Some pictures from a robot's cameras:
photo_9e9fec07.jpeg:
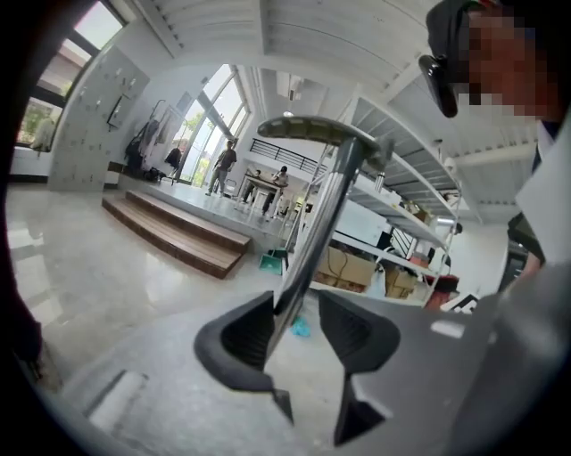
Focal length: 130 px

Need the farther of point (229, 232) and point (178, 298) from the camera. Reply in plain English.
Point (229, 232), it's more distant.

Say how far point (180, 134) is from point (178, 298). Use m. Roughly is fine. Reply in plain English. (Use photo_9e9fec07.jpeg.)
Estimated: 3.6 m.

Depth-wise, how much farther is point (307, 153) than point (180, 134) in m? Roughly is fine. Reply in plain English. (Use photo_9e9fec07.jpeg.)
4.1 m more distance.

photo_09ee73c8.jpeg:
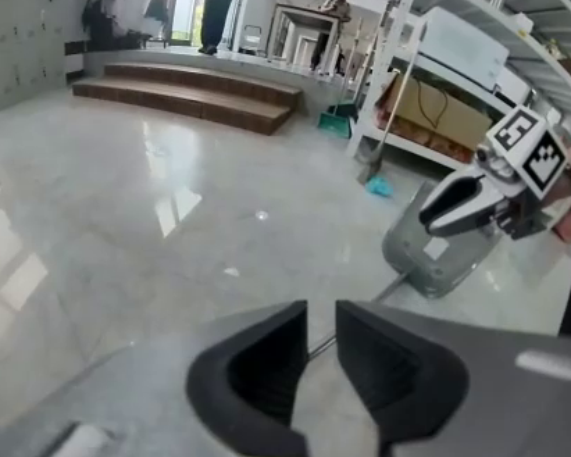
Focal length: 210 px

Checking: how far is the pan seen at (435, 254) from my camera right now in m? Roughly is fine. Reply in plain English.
Looks like 0.5 m.

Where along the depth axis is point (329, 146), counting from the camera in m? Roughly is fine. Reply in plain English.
Estimated at 1.1 m.

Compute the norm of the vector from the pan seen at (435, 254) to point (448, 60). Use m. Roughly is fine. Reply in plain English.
About 0.9 m apart.

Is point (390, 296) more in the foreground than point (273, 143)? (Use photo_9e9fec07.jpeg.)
yes

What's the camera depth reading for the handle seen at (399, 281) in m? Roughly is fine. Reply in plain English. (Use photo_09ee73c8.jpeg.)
I'd estimate 0.5 m.

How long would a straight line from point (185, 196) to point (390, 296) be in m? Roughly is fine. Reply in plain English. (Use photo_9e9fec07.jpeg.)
It comes to 2.8 m.

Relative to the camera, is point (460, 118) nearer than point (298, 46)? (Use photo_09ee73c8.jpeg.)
yes

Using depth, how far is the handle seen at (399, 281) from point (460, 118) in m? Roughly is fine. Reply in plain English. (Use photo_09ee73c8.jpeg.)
0.9 m

